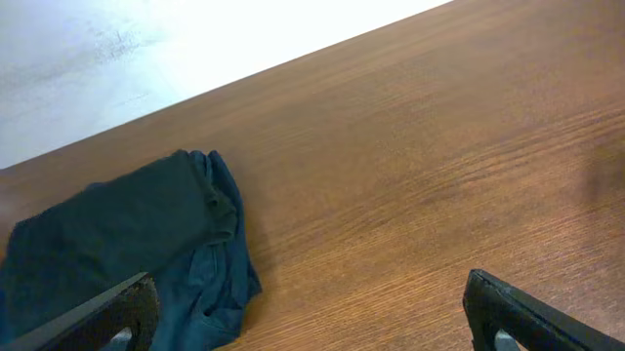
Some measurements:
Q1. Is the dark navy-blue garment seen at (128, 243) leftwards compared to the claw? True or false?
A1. true

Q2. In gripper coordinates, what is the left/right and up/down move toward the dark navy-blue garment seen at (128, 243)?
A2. It's 6.8 inches left and 4.5 inches down.

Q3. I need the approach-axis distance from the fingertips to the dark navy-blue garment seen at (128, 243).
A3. Roughly 6.5 inches ahead of the tips.

